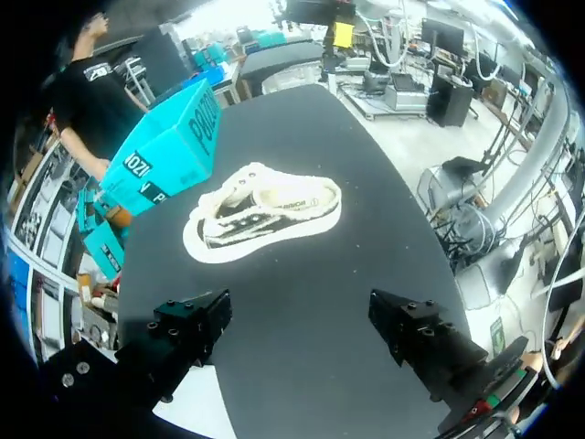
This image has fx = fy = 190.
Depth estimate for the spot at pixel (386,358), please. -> 18.9 centimeters
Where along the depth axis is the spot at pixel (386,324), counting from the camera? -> 8.6 centimeters
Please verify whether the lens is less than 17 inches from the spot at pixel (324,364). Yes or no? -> Yes
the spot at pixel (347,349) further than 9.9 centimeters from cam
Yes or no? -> Yes
